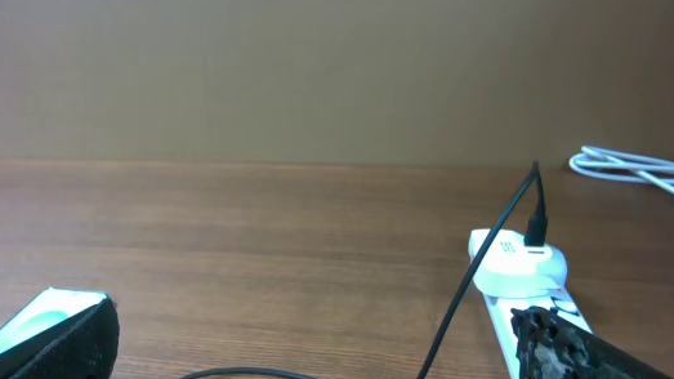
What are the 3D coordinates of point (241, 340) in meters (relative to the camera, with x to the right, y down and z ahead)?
(-0.077, 0.121, 0.336)

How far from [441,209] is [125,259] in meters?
0.366

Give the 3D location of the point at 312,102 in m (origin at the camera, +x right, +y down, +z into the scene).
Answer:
(-0.036, -0.128, 0.610)

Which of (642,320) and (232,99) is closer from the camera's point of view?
(642,320)

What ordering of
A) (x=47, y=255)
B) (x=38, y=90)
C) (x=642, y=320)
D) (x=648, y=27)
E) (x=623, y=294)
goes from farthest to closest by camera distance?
(x=38, y=90), (x=648, y=27), (x=47, y=255), (x=623, y=294), (x=642, y=320)

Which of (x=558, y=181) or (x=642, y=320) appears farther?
(x=558, y=181)

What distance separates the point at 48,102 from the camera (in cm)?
62.6

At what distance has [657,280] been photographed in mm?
408

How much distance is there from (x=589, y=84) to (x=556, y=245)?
268 mm

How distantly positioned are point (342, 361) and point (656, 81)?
1.885ft

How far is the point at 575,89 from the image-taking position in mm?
588

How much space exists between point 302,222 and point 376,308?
6.34 inches

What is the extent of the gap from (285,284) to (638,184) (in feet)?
1.663

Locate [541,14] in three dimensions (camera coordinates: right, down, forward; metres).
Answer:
(0.268, -0.228, 0.545)

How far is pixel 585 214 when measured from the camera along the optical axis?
20.23 inches

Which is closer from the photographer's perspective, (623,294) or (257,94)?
(623,294)

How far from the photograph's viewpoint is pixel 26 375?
0.065 meters

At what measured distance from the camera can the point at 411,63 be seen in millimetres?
580

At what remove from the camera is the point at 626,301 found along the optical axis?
381mm

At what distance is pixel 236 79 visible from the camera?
599 mm

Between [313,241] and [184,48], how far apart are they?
1.132 ft

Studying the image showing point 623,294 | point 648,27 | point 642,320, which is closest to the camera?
point 642,320

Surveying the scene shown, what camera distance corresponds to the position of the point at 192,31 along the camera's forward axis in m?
0.571
